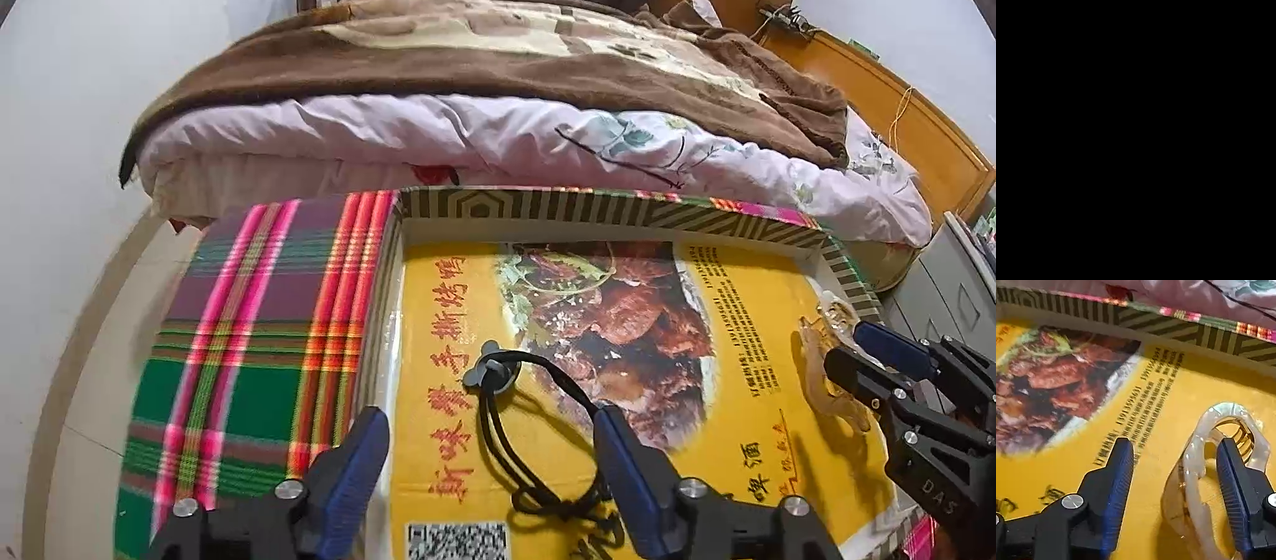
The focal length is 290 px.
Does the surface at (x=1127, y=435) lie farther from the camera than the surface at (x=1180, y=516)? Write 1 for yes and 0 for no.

1

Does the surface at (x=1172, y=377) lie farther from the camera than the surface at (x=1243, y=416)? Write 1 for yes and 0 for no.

1

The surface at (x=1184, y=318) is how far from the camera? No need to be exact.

about 203 mm

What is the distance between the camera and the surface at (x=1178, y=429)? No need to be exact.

about 185 mm

